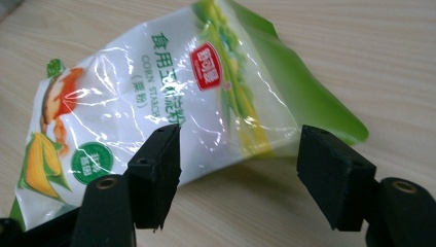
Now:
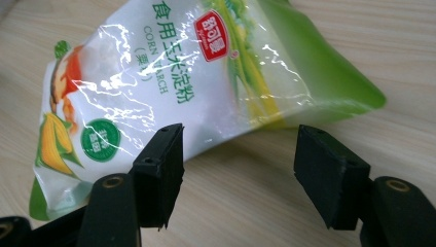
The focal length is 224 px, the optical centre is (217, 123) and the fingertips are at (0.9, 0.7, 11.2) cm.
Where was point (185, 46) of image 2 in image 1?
[180, 75]
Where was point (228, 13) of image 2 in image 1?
[222, 46]
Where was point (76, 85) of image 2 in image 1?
[70, 108]
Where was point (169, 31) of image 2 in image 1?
[165, 60]
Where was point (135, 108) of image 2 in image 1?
[128, 133]
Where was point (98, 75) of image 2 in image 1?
[93, 99]
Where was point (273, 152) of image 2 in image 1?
[263, 180]
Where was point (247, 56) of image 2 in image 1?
[239, 88]
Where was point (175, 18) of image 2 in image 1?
[172, 48]
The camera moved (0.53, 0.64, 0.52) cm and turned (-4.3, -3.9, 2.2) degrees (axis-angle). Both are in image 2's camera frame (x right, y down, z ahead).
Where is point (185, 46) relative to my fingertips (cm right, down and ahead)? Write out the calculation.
Match in image 1: (180, 75)
Lens distortion: small
With the camera's turn undone = (180, 75) rotated by (4.3, 3.9, -2.2) degrees = (193, 59)
Shift in y = 59 - 46 = 13 px
Pixels from centre = 59 - 123 = -64 px
Depth = (focal length × move down - pixels from centre × move ahead) / shift = (224 × 0.64 - (-64) × 0.52) / 13 = (143.36 - (-33.28)) / 13 = 176.64 / 13 = 13.6 cm
Right of the camera = (x - centre x) × depth / focal length = (185 - 217) × 13.6 / 224 = -1.9 cm
Down from the camera = (y - centre y) × depth / focal length = (46 - 123) × 13.6 / 224 = -4.7 cm
Offset = (right, down, depth) - fingertips = (-1.9, -4.7, 13.6) - (0.9, 0.7, 11.2) = (-2.8, -5.4, 2.4) cm
Would closing now pinch that exact spot? no
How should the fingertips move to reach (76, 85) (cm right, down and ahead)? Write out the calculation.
Match in image 1: (70, 108)
Lens distortion: small
With the camera's turn undone = (70, 108) rotated by (4.3, 3.9, -2.2) degrees = (89, 97)
Shift in x = 89 - 76 = 13 px
Pixels from centre = 89 - 217 = -128 px
Depth = (focal length × move right - pixels from centre × move ahead) / shift = (224 × 0.53 - (-128) × 0.52) / 13 = (118.72 - (-66.56)) / 13 = 185.28 / 13 = 14.3 cm
Right of the camera = (x - centre x) × depth / focal length = (76 - 217) × 14.3 / 224 = -9.0 cm
Down from the camera = (y - centre y) × depth / focal length = (85 - 123) × 14.3 / 224 = -2.4 cm
Offset = (right, down, depth) - fingertips = (-9.0, -2.4, 14.3) - (0.9, 0.7, 11.2) = (-9.9, -3.1, 3.1) cm
Would closing now pinch that exact spot? no
